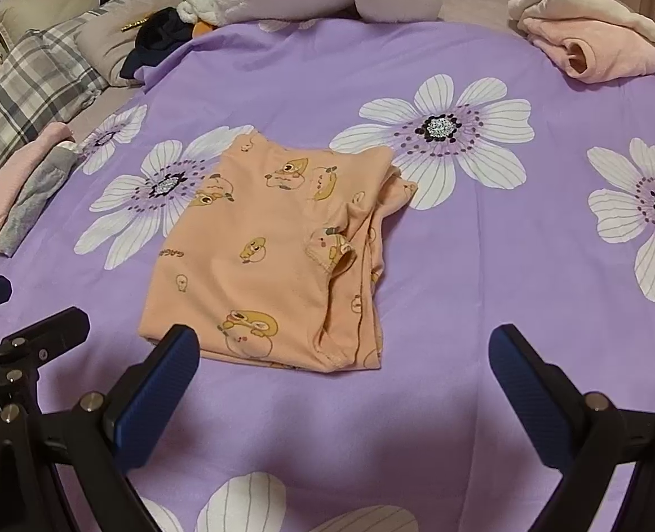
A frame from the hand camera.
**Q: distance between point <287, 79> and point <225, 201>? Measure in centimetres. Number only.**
30.7

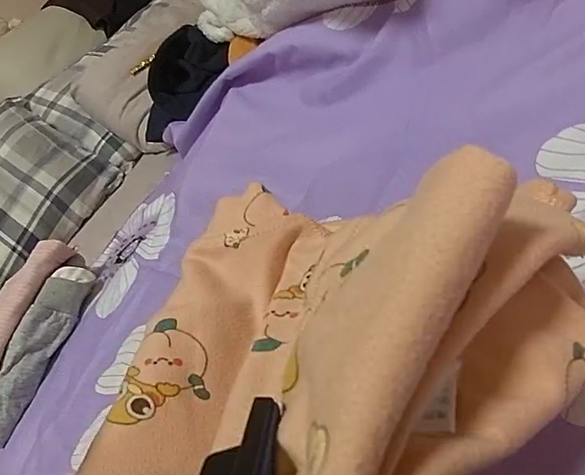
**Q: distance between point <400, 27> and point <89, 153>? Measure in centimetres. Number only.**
68.9

